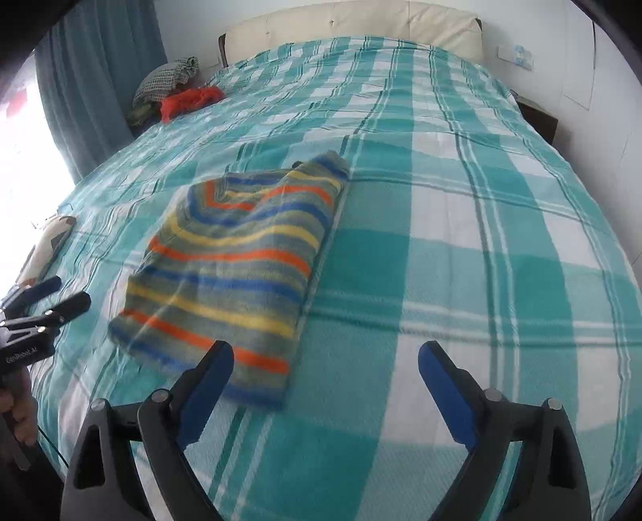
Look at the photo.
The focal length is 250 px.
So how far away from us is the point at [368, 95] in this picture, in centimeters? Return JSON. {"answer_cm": 56.5}
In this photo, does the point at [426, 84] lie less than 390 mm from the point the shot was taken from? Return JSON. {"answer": false}
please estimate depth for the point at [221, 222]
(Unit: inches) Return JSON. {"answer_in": 9.2}
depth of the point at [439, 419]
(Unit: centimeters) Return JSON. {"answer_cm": 12.4}
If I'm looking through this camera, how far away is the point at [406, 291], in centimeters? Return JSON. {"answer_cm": 18.0}
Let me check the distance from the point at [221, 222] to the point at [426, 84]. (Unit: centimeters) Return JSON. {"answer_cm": 87.6}
